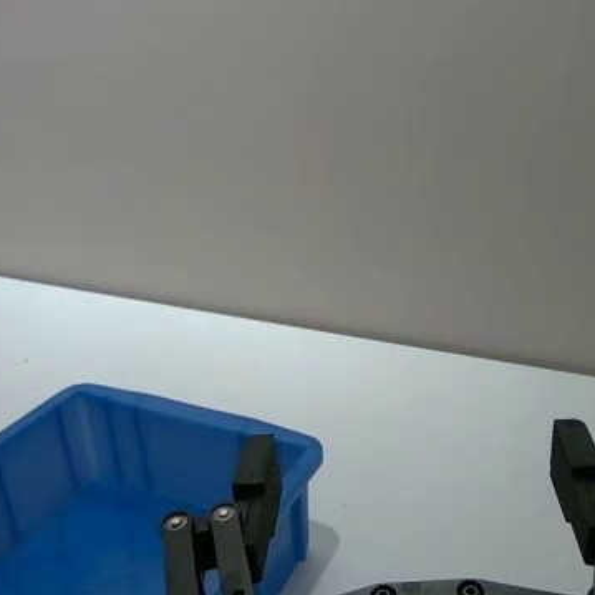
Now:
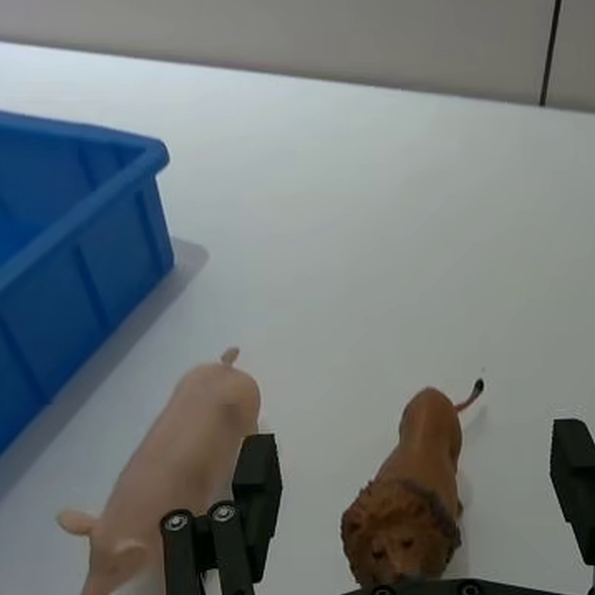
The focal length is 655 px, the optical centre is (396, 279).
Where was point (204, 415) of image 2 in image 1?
out of view
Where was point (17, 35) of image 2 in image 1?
[137, 291]
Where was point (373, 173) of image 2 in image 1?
[478, 449]
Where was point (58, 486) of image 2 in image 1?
out of view
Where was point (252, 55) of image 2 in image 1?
[350, 320]
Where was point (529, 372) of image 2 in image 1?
out of view
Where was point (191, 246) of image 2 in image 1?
[324, 528]
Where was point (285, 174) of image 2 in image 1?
[398, 448]
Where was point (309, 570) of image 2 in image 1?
out of view
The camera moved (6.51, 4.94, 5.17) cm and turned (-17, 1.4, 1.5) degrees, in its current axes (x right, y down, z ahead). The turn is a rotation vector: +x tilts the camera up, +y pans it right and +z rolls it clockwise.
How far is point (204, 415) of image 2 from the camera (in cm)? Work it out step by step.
Match in image 1: out of view, so can't triangulate
Estimated depth ≈ 22.7 cm
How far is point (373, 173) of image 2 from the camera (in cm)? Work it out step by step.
Match in image 1: (478, 449)
Lens distortion: small
Corrected for the turn = (478, 449) rotated by (17, -1.4, -1.5) degrees = (461, 249)
Disparity in x = 461 − 373 = 88 px
Pixels from centre = 461 − 396 = 65 px
Depth = (focal length × move right − pixels from centre × move ahead) ÷ disparity = (655 × 6.51 − 65 × 5.17) ÷ 88 = (4264.05 − 336.05) ÷ 88 = 3928 ÷ 88 = 44.6 cm
